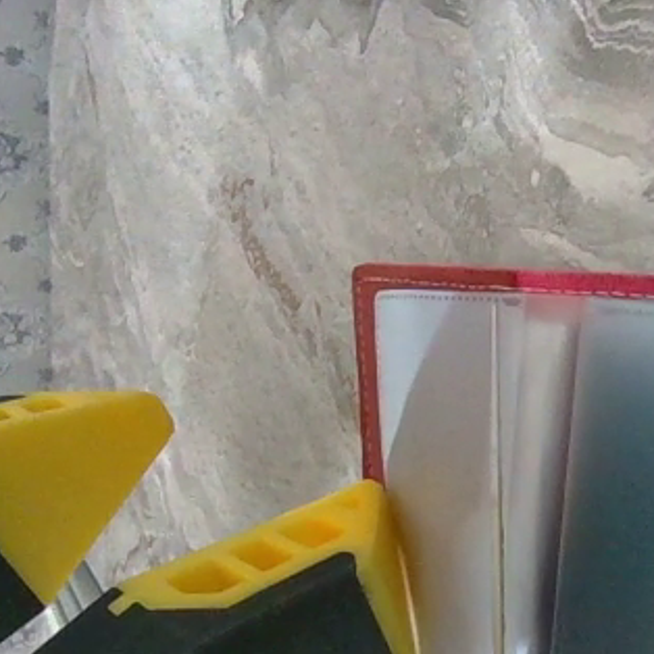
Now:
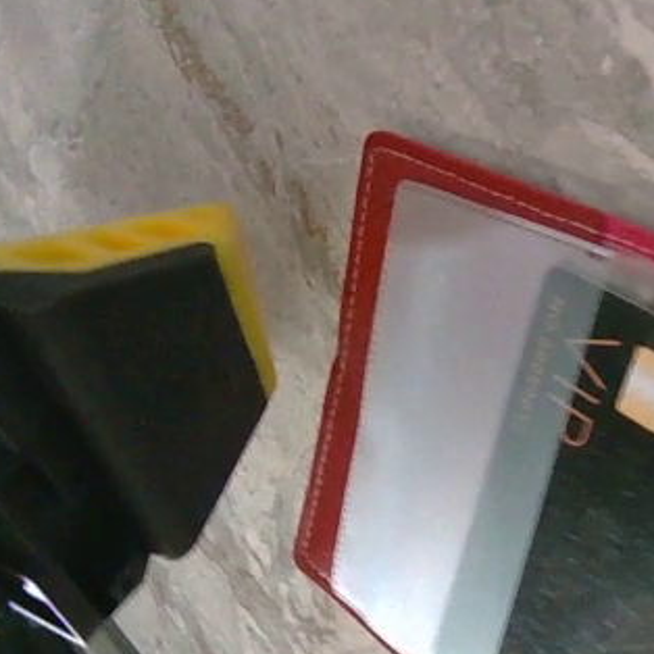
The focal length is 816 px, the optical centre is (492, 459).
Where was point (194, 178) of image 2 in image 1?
[264, 356]
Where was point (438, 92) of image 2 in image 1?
[420, 237]
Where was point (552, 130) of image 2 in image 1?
[503, 244]
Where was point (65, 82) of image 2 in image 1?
[184, 301]
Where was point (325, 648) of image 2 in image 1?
out of view
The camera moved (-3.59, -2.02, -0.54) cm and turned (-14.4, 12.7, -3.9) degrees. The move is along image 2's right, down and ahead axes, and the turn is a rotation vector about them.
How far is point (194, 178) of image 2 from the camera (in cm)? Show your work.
Same point in image 1: (264, 356)
Lens distortion: small
Without the rotation = (264, 356) rotated by (14.4, -12.7, 3.9) degrees = (42, 88)
Shift in x = 42 - 194 = -152 px
Pixels from centre = 42 - 492 = -450 px
Depth = (focal length * move right - pixels from centre * move ahead) / shift = (816 * (-3.59) - (-450) * (-0.54)) / (-152) = (-2929.44 - 243) / (-152) = -3172.44 / (-152) = 20.9 cm
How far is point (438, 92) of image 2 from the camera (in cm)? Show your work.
Same point in image 1: (420, 237)
Lens distortion: small
Without the rotation = (420, 237) rotated by (14.4, -12.7, 3.9) degrees = (236, -35)
Shift in x = 236 - 438 = -202 px
Pixels from centre = 236 - 492 = -256 px
Depth = (focal length * move right - pixels from centre * move ahead) / shift = (816 * (-3.59) - (-256) * (-0.54)) / (-202) = (-2929.44 - 138.24) / (-202) = -3067.68 / (-202) = 15.2 cm
